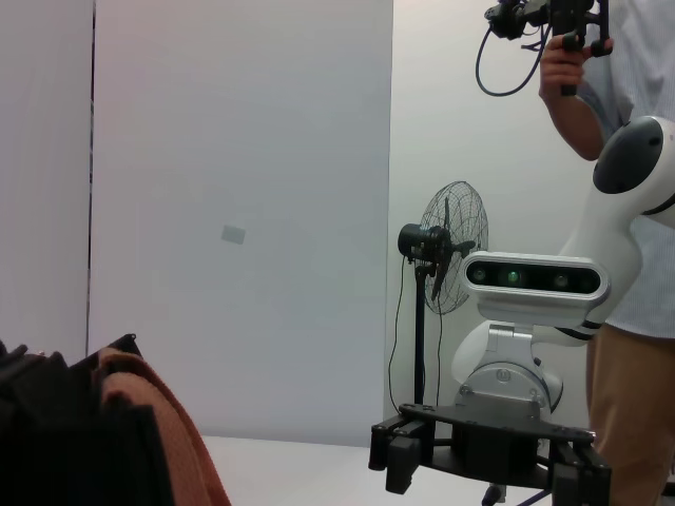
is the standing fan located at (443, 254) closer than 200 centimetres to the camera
nope
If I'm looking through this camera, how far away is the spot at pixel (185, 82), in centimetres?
about 85.2 centimetres
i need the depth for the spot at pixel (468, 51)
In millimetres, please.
about 2444 millimetres
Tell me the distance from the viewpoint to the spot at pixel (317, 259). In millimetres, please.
about 827 millimetres
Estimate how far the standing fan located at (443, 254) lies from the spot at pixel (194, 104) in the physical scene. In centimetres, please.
about 189.9 centimetres
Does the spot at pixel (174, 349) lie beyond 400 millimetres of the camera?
yep
